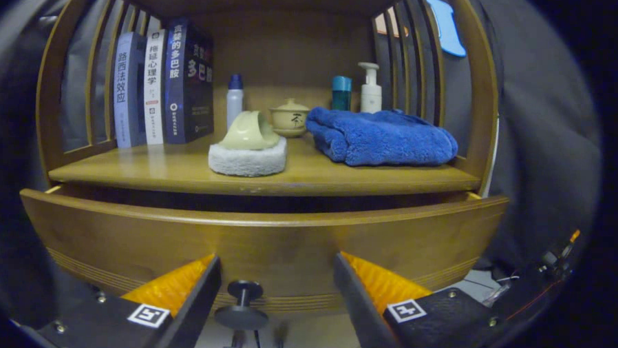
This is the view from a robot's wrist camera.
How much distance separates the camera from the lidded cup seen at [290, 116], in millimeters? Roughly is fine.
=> 397 millimetres
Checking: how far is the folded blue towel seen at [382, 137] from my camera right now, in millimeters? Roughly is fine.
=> 226 millimetres
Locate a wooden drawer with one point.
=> [273, 240]
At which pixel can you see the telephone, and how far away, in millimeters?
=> Not visible
